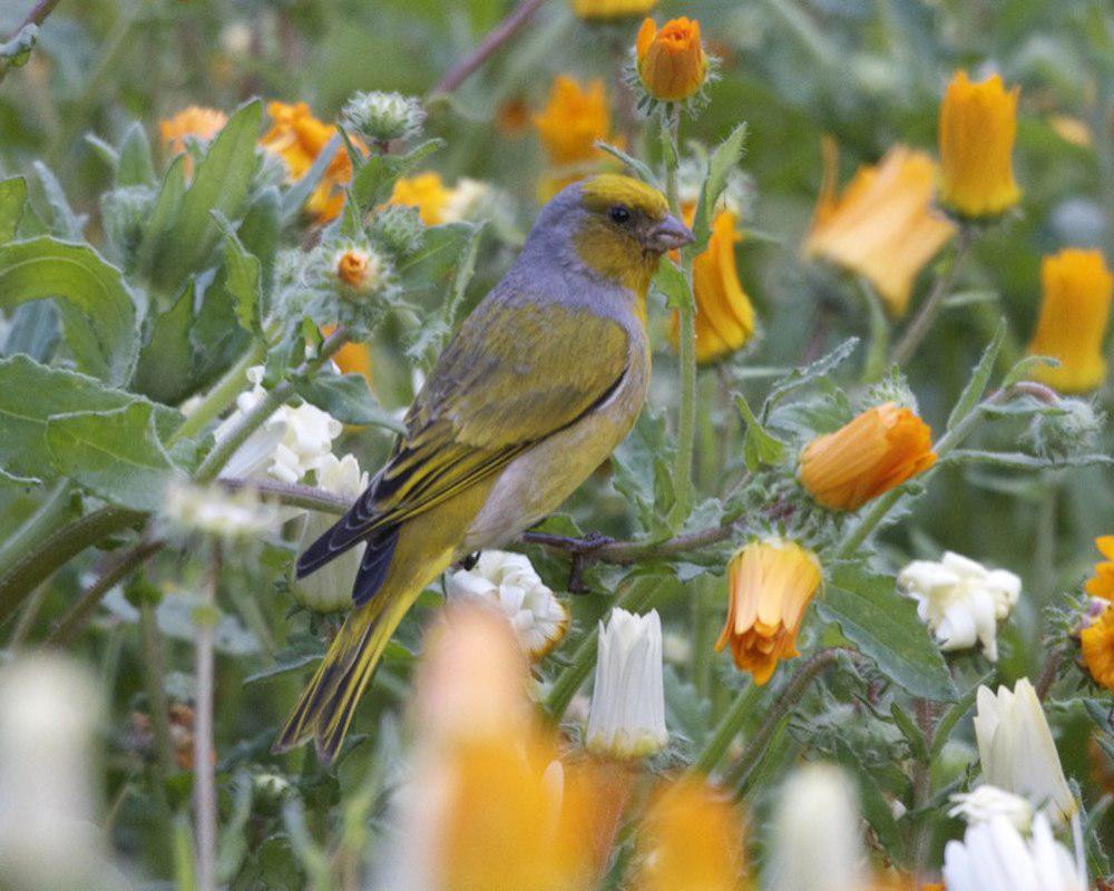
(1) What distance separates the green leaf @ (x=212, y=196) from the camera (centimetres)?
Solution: Around 48.2cm.
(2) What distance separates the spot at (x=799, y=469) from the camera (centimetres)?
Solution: Around 43.3cm.
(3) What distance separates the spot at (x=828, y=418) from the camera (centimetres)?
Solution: Around 45.8cm.
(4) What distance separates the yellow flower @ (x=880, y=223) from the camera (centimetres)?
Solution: Around 61.8cm.
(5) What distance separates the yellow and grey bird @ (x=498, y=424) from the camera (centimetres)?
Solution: Around 52.1cm.
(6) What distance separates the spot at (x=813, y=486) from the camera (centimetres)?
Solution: Around 43.0cm.
